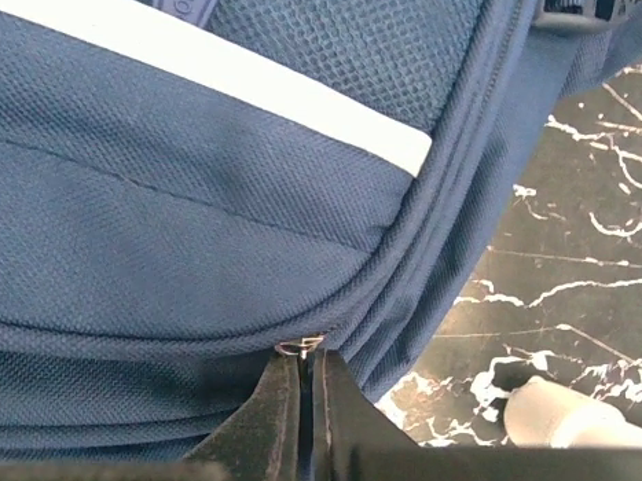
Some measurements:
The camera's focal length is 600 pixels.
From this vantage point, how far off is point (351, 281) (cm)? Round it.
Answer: about 14 cm
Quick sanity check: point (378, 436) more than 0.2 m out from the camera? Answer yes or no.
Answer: no
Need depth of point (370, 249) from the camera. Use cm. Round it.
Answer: about 14 cm
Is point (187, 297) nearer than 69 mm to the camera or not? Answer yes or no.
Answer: no
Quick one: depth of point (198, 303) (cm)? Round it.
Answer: about 13 cm
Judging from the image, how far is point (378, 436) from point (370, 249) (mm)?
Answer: about 57 mm
